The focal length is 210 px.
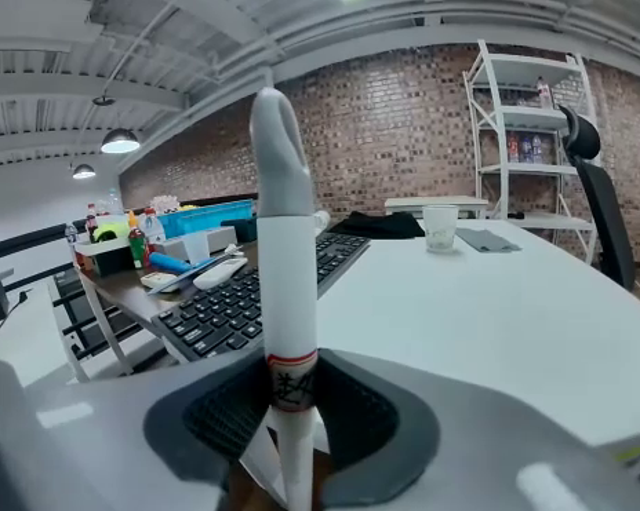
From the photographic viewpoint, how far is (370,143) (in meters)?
1.975

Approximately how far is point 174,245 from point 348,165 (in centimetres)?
201.2

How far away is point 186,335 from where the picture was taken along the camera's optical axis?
16.9cm

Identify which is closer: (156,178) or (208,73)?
(208,73)

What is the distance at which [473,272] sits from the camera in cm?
29.5

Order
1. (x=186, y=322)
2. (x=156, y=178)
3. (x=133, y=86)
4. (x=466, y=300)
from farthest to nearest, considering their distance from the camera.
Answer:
(x=156, y=178)
(x=133, y=86)
(x=466, y=300)
(x=186, y=322)

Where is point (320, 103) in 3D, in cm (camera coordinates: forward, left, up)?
(200.4, -4.1, 168.2)

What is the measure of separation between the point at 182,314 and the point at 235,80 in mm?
3141

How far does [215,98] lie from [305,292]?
135.68 inches

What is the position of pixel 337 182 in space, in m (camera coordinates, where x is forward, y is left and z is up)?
(2.210, -0.197, 0.799)

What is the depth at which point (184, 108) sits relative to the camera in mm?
2524

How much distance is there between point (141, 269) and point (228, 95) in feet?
9.892

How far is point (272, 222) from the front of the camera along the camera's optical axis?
0.088 meters

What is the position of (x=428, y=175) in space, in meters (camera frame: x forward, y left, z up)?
(1.889, -1.082, 0.777)

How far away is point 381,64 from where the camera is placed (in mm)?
1667

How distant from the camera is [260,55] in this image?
166.6 cm

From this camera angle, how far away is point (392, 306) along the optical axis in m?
0.240

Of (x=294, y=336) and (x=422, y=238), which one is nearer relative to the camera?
(x=294, y=336)

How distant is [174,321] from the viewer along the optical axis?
0.185 meters

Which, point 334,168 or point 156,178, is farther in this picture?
point 156,178

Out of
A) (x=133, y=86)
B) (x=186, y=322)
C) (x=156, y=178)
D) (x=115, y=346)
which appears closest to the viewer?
(x=186, y=322)

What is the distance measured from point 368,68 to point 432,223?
233.8 centimetres

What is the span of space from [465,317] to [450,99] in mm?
2386
